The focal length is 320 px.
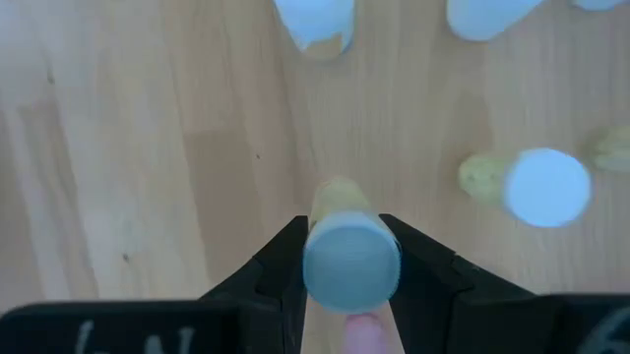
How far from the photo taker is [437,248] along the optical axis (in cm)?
8.0

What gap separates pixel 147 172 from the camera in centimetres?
23.8

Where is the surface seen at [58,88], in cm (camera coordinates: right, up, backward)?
(-19.7, 6.6, -24.2)

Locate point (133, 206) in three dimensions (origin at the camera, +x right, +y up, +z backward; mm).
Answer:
(-138, -23, -241)

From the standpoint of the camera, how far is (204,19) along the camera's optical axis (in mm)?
224

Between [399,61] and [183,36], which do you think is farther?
[183,36]

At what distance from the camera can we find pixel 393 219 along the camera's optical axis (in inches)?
4.00

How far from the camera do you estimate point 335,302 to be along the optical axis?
0.08 m

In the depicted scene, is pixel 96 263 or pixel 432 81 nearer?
pixel 432 81

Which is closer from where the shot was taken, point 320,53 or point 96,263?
point 320,53

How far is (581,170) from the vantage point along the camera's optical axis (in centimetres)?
10.5

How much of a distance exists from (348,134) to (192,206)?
13.3cm

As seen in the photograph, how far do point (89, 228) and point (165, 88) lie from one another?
12.7 centimetres

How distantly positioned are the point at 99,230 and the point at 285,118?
17.1cm

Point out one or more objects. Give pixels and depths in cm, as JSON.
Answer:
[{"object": "white cap", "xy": [351, 261], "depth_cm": 8.0}]

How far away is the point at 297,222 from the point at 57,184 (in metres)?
0.25

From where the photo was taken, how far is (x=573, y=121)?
160mm

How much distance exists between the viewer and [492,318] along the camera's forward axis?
0.164 ft
